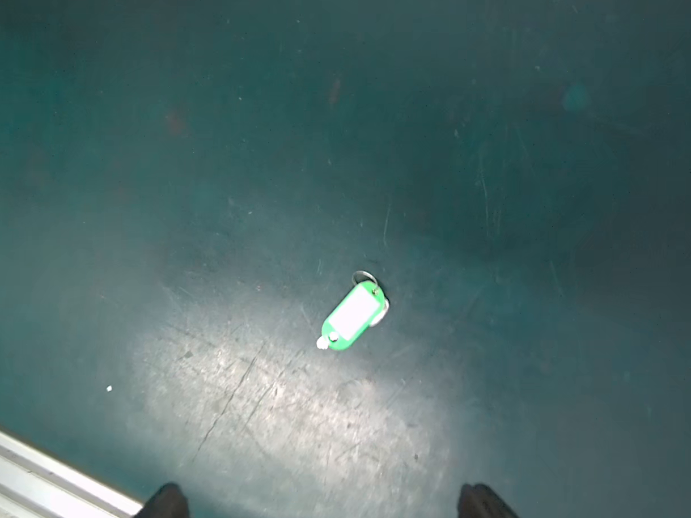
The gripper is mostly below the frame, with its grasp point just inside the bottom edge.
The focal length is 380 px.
Along where the gripper points, the separation between its tips and the green key tag is 6.1 inches.
From the hand's current position, the green key tag is to the right.
